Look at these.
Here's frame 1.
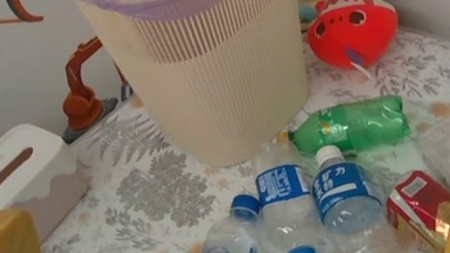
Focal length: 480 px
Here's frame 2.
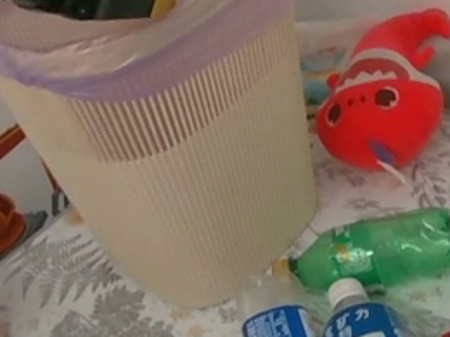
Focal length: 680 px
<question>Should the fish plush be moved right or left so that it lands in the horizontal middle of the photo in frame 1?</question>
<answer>Left</answer>
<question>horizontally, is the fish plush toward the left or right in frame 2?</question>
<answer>Right</answer>
